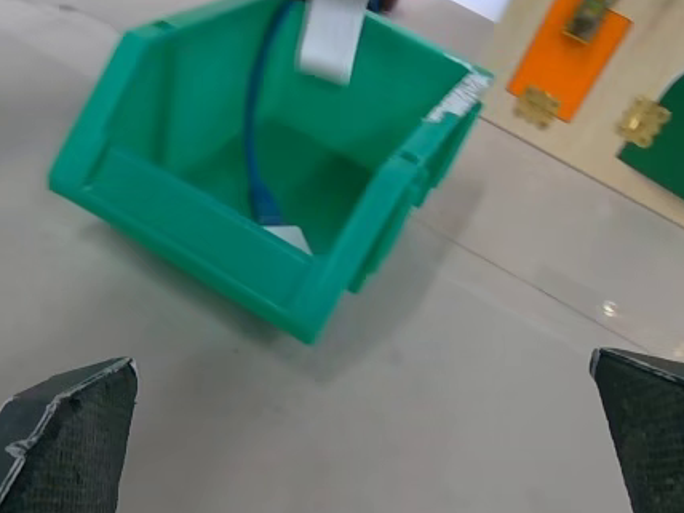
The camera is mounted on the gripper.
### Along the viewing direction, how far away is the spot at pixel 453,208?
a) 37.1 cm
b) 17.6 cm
a) 37.1 cm

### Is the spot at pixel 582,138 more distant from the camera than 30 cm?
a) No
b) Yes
b) Yes

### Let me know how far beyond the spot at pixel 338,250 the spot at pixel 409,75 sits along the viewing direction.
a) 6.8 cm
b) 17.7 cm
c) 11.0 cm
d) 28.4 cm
c) 11.0 cm

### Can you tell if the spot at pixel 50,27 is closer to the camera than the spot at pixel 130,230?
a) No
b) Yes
a) No

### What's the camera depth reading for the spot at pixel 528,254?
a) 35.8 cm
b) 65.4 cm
a) 35.8 cm

